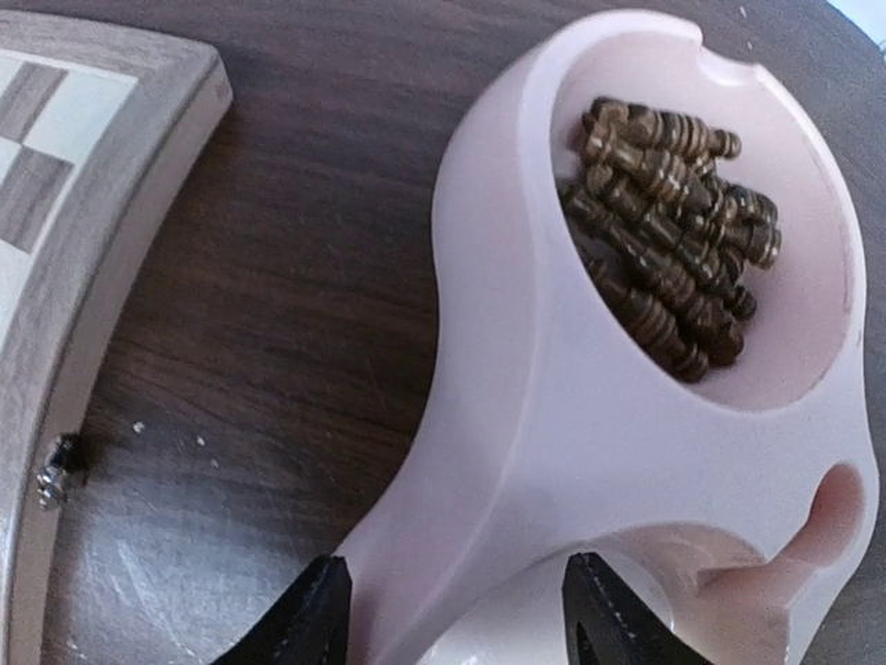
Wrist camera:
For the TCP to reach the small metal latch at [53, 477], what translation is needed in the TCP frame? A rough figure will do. 119 mm left / 7 mm up / 11 mm forward
